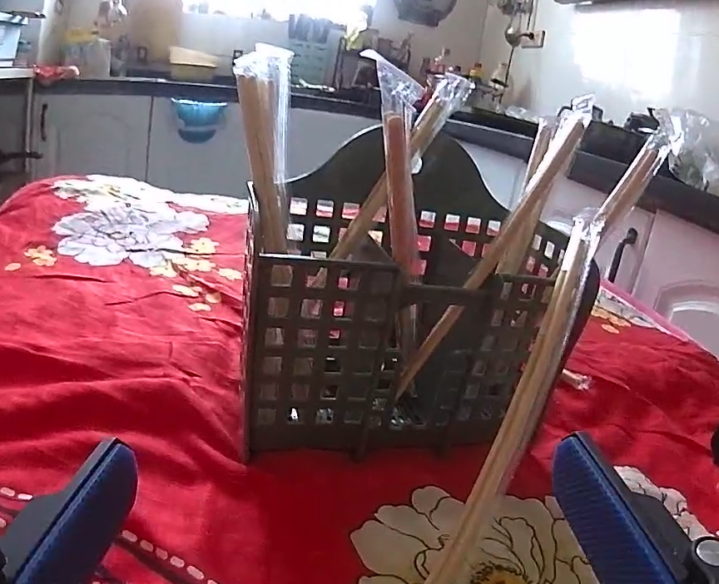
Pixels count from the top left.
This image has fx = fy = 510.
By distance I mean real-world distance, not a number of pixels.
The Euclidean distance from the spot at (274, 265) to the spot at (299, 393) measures 6.6 centimetres.
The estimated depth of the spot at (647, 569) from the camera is 6.6 centimetres.
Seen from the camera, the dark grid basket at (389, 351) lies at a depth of 23.9 centimetres.
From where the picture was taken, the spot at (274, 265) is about 20.5 centimetres away.
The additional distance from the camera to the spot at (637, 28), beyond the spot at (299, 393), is 104.3 centimetres.
